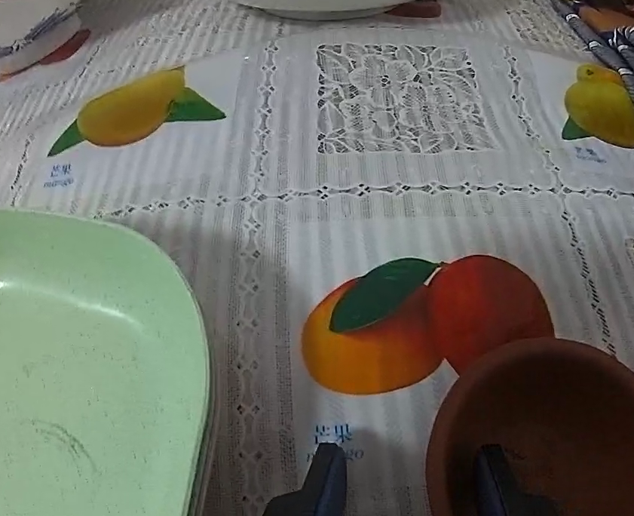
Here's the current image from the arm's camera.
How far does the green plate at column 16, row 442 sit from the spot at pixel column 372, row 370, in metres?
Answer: roughly 0.120 m
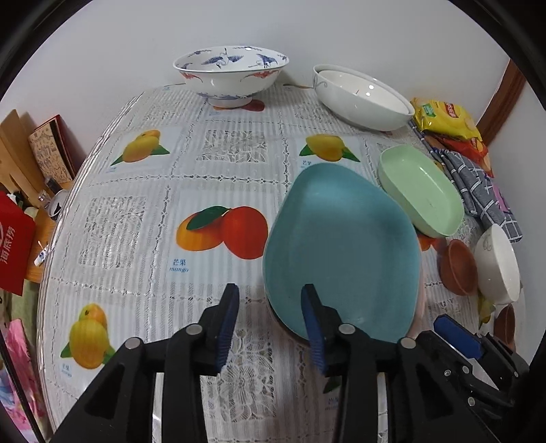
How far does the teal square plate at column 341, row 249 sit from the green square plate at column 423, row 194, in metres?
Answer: roughly 0.199 m
